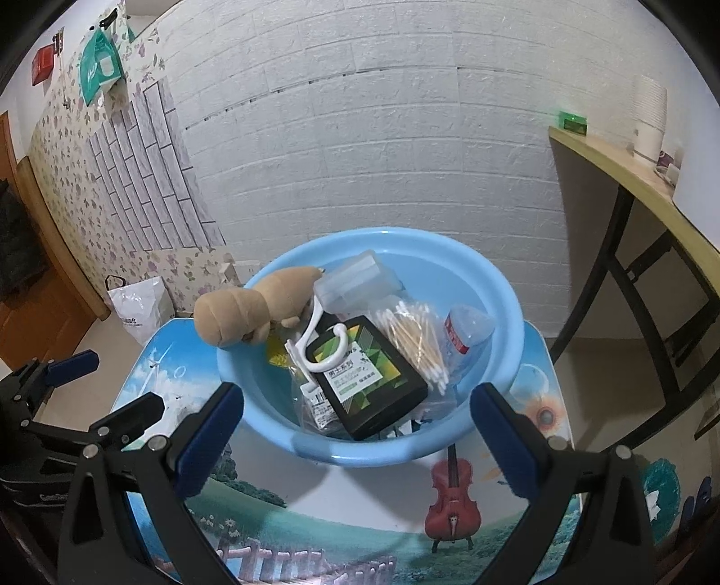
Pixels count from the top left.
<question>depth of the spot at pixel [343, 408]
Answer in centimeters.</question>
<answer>I'd say 16.6 centimeters.</answer>
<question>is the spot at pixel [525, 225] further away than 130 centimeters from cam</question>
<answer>no</answer>
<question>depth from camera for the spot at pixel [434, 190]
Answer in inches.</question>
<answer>I'd estimate 22.1 inches.</answer>
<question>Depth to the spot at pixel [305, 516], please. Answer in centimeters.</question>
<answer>Close to 18.0 centimeters.</answer>
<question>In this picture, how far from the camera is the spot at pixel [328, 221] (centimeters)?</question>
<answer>That's 68.0 centimeters.</answer>
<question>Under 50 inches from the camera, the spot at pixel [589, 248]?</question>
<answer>yes</answer>
